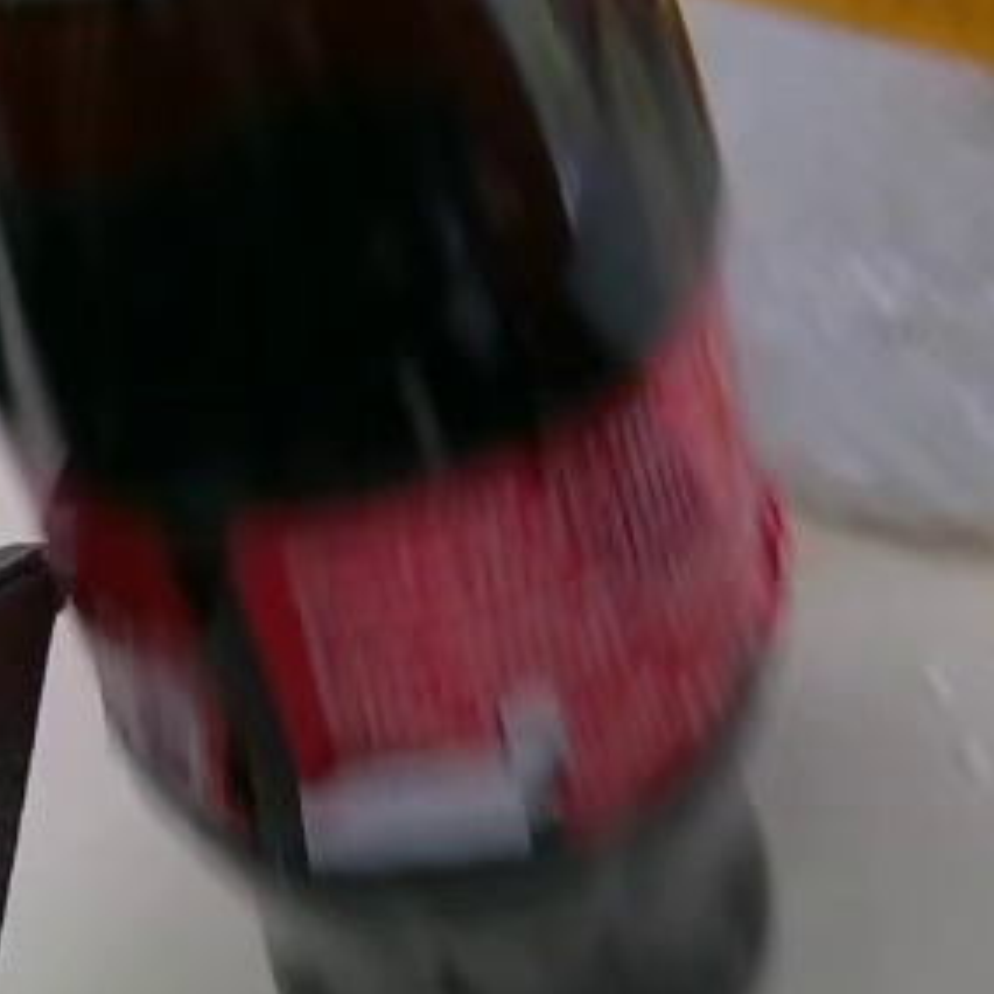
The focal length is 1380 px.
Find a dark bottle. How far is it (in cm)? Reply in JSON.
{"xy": [491, 474], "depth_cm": 8.3}
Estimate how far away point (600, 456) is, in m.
0.09
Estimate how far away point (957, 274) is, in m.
0.15
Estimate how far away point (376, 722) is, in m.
0.09
